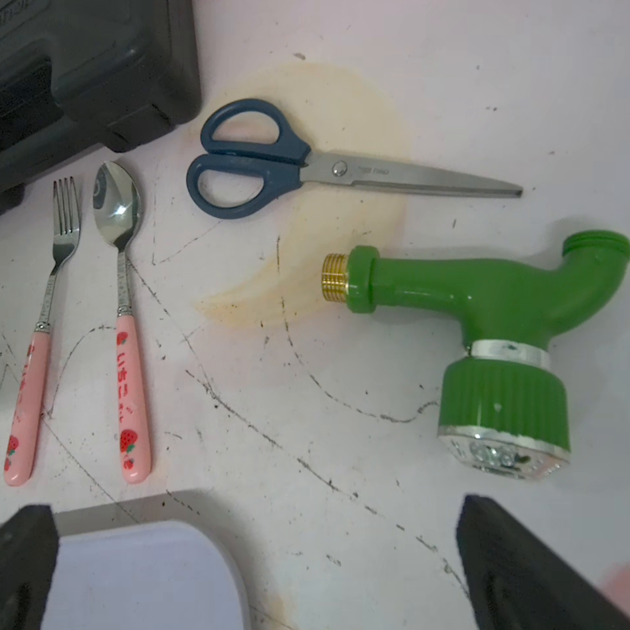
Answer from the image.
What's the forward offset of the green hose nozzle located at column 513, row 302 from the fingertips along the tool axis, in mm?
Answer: The approach depth from the fingertips to the green hose nozzle located at column 513, row 302 is about 73 millimetres.
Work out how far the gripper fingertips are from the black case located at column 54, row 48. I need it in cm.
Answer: The separation between the fingertips and the black case located at column 54, row 48 measures 27.0 centimetres.
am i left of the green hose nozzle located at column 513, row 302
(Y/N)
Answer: Y
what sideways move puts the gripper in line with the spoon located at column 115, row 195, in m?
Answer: With respect to the gripper tips, the lateral displacement of the spoon located at column 115, row 195 is 0.086 metres to the left.
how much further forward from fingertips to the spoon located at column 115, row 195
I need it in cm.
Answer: The spoon located at column 115, row 195 lies ahead of the gripper tips, along the gripper axis, by 20.1 centimetres.
